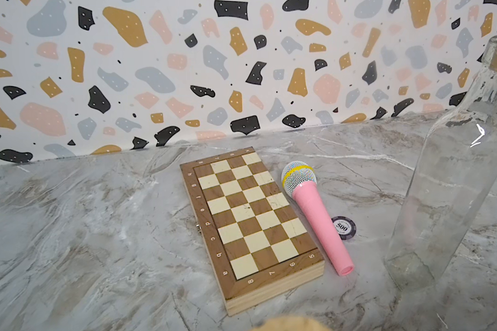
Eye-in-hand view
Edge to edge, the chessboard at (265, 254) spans 11.9 centimetres.
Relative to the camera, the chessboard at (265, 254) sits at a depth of 36.5 centimetres.
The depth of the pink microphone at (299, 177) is 44.1 centimetres.
